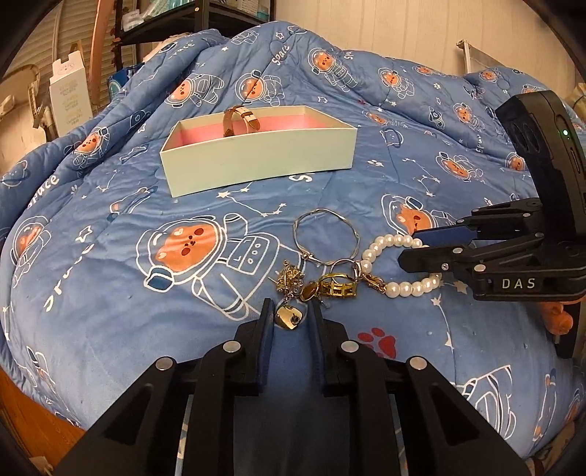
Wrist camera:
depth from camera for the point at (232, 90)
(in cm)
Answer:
35.4cm.
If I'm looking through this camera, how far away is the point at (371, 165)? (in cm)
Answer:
26.0cm.
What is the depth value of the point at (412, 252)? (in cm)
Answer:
13.6cm.
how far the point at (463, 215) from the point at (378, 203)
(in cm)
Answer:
11.8cm.
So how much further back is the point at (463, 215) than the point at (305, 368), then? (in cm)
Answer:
11.2cm.
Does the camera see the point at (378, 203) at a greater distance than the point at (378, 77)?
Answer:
No.
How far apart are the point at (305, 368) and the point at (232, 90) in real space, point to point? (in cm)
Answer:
46.5cm.
